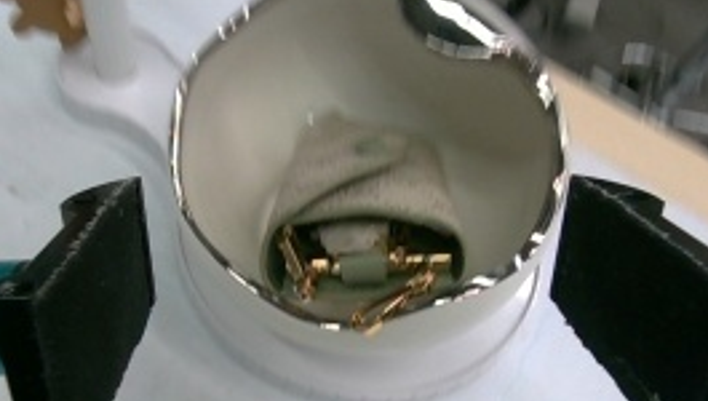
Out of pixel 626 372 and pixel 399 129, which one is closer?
pixel 626 372

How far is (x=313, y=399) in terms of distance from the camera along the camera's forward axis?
0.738 ft

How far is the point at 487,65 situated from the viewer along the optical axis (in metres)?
0.186

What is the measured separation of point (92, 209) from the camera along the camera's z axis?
8.9 cm

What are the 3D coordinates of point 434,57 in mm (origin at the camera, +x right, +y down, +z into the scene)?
(27, -49, 208)

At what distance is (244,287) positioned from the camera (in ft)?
0.567

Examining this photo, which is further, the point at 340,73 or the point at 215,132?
the point at 340,73

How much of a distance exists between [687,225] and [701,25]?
149.0 cm

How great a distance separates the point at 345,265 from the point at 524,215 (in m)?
0.056

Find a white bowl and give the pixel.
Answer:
[370,167]

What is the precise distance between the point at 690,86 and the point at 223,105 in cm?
108.0

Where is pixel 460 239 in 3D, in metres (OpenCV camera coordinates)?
(0.033, 0.013, 0.187)

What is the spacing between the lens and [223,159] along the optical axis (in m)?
0.210

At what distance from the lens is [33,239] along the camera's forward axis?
9.41 inches

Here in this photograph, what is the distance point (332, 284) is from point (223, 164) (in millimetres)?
66

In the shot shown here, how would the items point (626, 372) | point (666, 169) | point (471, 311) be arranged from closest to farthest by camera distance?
1. point (626, 372)
2. point (471, 311)
3. point (666, 169)

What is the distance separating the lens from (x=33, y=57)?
0.296 m

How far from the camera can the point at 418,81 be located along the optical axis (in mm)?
219
